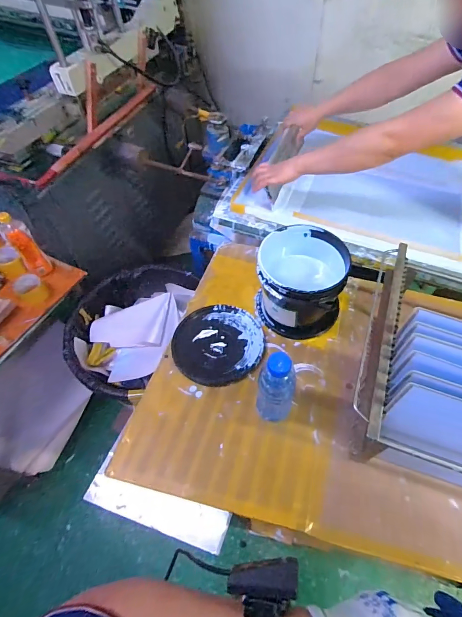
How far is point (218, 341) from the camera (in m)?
0.790
